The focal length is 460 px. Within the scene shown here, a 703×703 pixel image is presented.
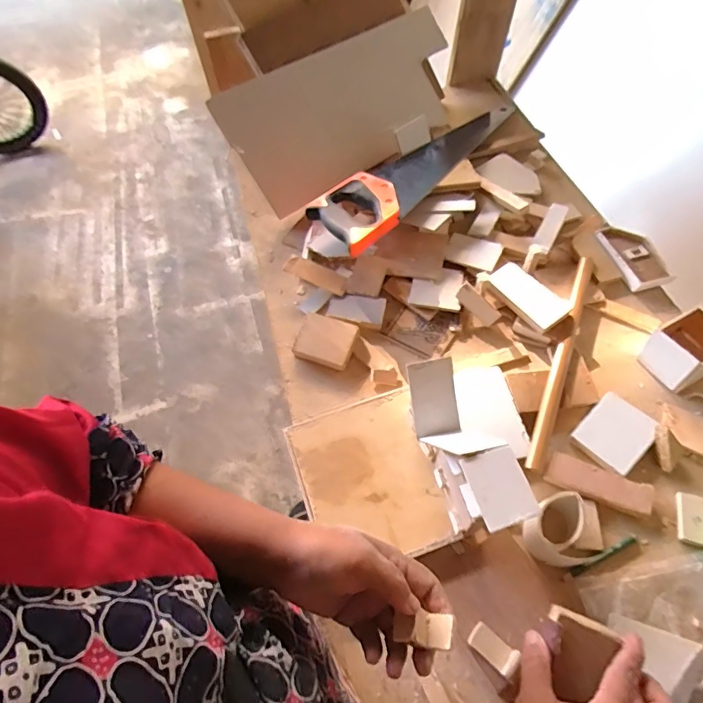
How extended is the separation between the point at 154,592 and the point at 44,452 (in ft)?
0.442

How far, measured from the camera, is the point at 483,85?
915 millimetres

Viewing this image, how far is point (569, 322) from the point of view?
58.5 centimetres

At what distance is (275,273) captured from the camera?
2.246 ft

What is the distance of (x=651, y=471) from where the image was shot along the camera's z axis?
0.507 meters

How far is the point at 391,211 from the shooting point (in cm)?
62.4

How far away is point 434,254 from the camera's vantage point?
2.168 ft

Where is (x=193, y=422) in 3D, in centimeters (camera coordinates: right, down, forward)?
(-51.7, 23.2, 150.6)

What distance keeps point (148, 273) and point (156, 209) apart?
0.392 m

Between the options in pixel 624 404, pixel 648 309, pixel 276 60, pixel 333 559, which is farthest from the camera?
pixel 276 60

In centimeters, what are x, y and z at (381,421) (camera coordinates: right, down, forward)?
(3.4, 8.1, 52.9)

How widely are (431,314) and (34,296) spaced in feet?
6.171

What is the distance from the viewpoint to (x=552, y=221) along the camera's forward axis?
0.666 meters

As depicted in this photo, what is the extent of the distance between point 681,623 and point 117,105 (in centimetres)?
293.7

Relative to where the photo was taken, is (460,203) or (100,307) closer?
(460,203)

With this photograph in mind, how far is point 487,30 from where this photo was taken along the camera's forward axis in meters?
0.839

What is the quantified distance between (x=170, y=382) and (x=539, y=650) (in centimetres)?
146.1

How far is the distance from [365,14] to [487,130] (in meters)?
0.283

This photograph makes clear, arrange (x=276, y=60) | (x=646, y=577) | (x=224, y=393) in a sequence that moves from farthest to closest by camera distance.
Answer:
(x=224, y=393)
(x=276, y=60)
(x=646, y=577)

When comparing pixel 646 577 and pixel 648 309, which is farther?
pixel 648 309

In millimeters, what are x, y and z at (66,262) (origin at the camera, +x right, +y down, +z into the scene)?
(-1200, -377, 1947)

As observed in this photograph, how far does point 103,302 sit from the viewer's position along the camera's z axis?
1.812 metres
